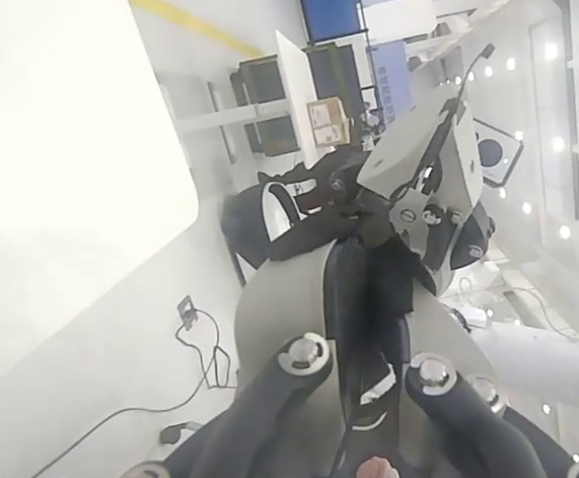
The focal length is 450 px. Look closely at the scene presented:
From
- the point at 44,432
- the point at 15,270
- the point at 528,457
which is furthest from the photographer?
the point at 44,432

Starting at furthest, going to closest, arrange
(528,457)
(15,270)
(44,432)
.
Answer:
(44,432) → (15,270) → (528,457)

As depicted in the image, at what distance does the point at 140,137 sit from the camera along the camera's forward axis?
1.985ft

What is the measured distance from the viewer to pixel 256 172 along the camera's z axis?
127.19 inches

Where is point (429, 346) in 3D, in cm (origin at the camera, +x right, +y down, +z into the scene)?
(3.3, 2.5, 9.9)

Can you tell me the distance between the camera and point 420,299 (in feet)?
0.384

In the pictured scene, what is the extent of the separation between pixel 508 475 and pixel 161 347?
1807 millimetres

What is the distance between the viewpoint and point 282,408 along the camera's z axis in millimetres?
84

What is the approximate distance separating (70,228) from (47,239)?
33mm

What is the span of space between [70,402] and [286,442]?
1.425 m

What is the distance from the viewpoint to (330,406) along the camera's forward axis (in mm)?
88

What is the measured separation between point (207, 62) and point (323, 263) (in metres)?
3.066

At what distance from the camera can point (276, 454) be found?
0.080 meters

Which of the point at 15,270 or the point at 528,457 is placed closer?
the point at 528,457

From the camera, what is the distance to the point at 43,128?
454mm

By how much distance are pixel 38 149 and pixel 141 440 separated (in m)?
1.343

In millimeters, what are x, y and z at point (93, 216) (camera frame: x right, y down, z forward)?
(-181, -20, 494)

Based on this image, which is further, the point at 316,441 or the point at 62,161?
the point at 62,161

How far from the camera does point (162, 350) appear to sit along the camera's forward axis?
1.764 meters

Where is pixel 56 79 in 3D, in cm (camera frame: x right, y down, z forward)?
(-20.7, -14.8, 48.5)

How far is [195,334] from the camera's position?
1.998 m

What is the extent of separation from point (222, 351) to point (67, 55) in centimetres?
182.4
